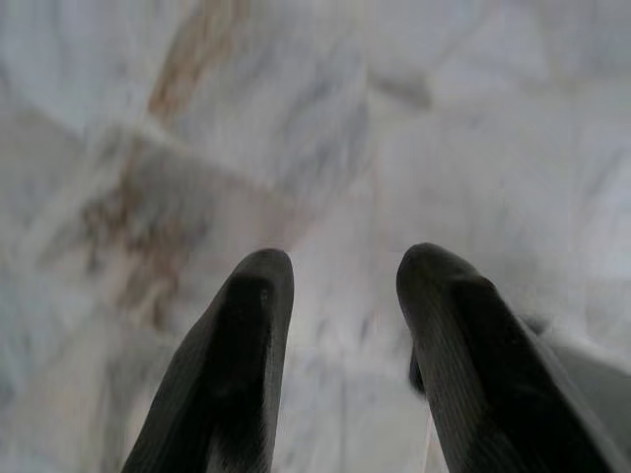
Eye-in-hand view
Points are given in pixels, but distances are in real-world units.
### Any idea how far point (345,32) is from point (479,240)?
That's roughly 436 millimeters.

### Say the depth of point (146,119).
I'd say 801 millimeters.

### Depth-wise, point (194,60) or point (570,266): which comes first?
The nearer one is point (570,266).

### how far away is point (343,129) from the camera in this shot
704 millimeters or so.

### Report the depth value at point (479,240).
658 millimeters, roughly.

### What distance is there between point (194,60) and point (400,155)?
Roughly 442 millimeters in a straight line.

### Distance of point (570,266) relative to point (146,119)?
Around 816 millimeters.

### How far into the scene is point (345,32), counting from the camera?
Point (345,32) sits about 715 millimeters away.

